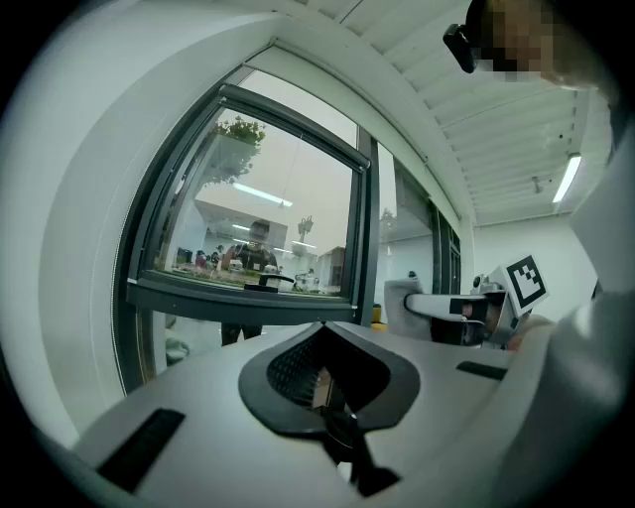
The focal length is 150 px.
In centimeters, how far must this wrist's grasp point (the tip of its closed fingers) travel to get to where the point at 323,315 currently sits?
51.1

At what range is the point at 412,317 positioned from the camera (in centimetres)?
17.4

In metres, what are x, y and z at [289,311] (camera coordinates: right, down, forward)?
(-0.110, 0.213, 0.504)

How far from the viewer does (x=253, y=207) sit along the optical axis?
56.5cm

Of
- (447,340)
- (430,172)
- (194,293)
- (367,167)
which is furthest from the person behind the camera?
(430,172)

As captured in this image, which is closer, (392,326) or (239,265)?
(392,326)

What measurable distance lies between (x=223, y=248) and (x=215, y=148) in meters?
0.42

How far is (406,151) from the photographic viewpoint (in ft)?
3.46

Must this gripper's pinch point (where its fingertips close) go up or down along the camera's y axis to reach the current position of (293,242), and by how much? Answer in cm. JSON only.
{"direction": "up", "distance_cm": 9.1}

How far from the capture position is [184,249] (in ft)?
1.38

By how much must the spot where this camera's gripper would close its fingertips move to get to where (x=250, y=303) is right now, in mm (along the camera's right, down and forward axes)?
(-226, 109, 319)

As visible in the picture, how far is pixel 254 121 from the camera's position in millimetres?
508

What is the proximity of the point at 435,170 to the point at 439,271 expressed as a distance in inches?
51.36

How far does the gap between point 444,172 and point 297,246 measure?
2.00 meters

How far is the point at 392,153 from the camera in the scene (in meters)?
0.88

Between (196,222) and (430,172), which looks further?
(430,172)

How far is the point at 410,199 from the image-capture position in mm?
1616

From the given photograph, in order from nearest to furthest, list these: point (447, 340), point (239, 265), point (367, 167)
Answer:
1. point (447, 340)
2. point (239, 265)
3. point (367, 167)

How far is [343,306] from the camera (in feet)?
2.02

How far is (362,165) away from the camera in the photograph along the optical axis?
0.76 meters

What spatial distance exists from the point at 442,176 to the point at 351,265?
6.109 feet

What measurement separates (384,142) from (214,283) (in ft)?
4.02

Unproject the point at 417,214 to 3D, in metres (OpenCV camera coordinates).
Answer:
(1.228, -0.462, 1.680)

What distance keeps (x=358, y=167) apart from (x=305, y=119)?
14.82 inches

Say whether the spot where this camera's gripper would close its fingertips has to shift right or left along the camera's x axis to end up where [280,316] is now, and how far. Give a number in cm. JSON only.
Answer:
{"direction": "left", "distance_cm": 14.7}

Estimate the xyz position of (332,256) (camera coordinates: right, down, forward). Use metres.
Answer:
(0.063, 0.026, 0.738)

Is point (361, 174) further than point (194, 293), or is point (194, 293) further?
point (361, 174)
